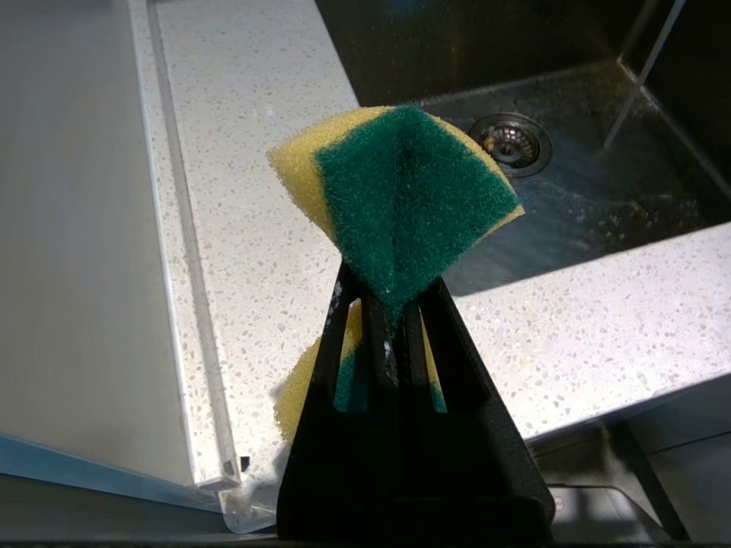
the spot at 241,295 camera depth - 12.9 in
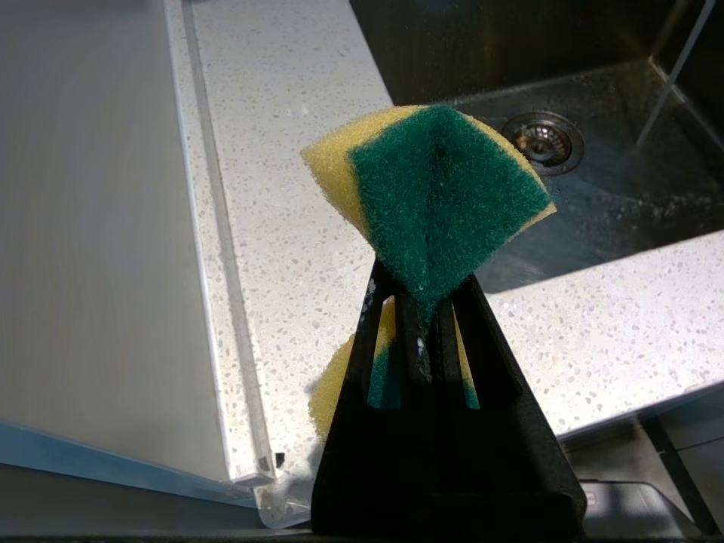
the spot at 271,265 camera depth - 13.4 in
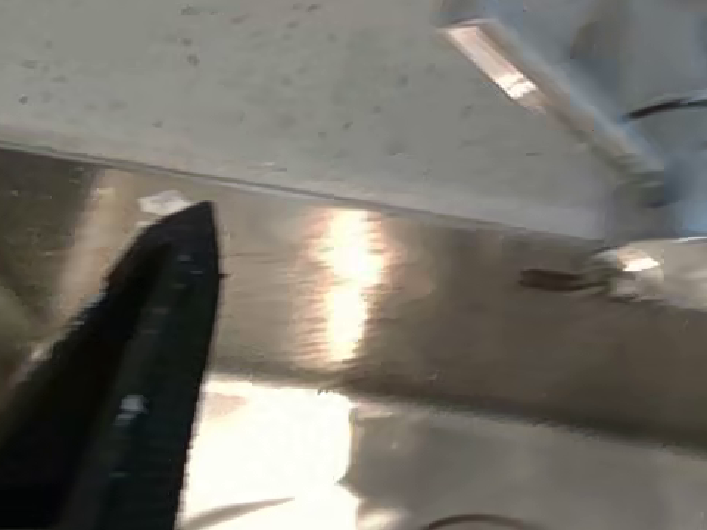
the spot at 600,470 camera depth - 19.2 in
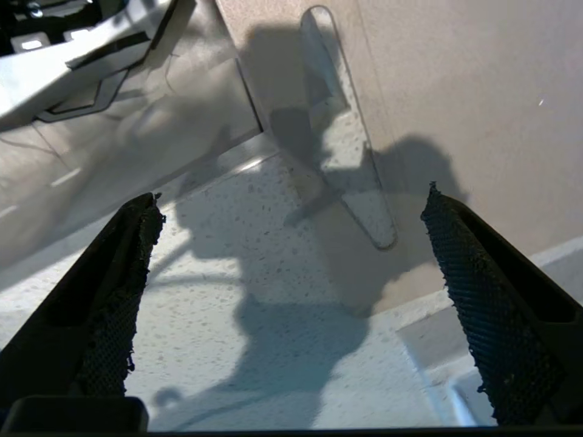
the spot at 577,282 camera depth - 10.6 in
